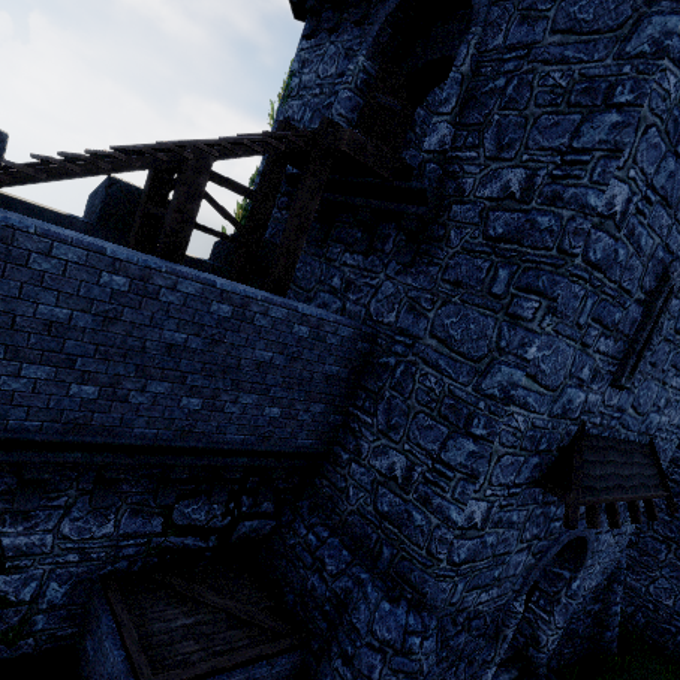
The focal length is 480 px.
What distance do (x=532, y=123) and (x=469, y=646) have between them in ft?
29.4

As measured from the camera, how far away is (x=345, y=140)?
26.2 ft

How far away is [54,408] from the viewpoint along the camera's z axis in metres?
6.02

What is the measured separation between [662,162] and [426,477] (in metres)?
5.85

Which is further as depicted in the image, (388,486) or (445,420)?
(388,486)

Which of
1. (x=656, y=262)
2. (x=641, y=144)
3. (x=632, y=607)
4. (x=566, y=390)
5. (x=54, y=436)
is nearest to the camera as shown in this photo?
(x=54, y=436)

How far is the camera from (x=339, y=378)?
8.91m

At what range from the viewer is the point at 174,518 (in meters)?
8.21

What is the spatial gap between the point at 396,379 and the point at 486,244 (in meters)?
2.71

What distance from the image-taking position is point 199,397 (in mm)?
7243

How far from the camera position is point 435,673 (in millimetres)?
7691

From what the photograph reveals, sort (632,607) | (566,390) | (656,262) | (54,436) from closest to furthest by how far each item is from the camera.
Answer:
(54,436), (566,390), (656,262), (632,607)

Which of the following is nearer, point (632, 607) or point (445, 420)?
point (445, 420)

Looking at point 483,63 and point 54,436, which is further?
point 483,63

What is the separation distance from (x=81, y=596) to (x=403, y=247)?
8.12 meters

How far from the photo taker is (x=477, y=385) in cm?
739

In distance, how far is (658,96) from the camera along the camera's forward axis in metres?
6.65

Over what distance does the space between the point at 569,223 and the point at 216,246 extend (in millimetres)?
8346

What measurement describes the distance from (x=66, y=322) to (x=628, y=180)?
7.62 metres

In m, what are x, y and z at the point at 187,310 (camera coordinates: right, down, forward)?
(-2.13, -0.38, 6.73)

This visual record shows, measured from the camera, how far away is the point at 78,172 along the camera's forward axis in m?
6.35

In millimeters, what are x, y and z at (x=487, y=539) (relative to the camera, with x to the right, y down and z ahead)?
(2452, 3344, 7788)

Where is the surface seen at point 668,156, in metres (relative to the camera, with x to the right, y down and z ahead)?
(4.81, -2.65, 7.27)
